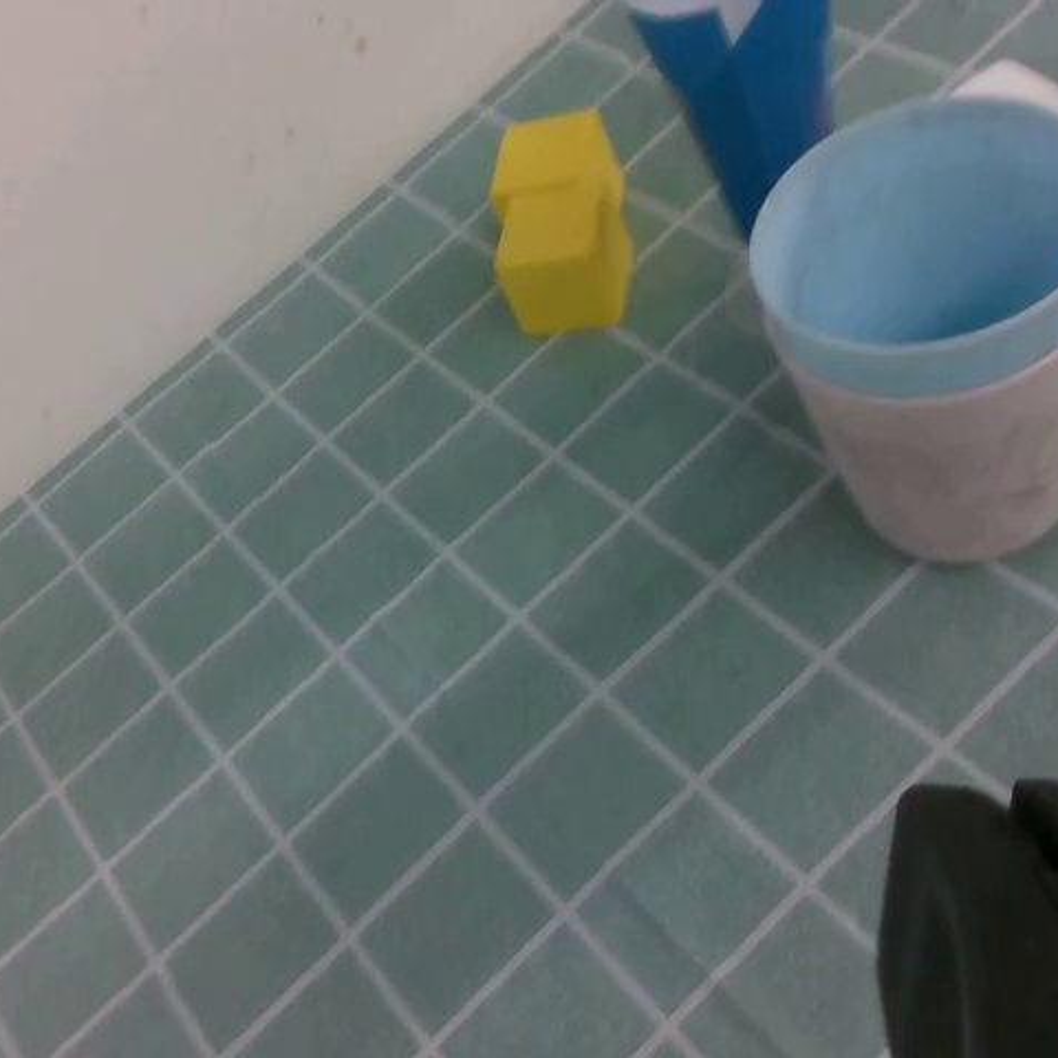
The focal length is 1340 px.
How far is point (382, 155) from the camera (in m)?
0.57
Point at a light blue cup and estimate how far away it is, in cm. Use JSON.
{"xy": [931, 252], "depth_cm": 35.0}
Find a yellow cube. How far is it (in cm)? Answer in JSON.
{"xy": [563, 252], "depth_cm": 45.3}
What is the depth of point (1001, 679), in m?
0.35
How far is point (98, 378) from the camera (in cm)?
54.9
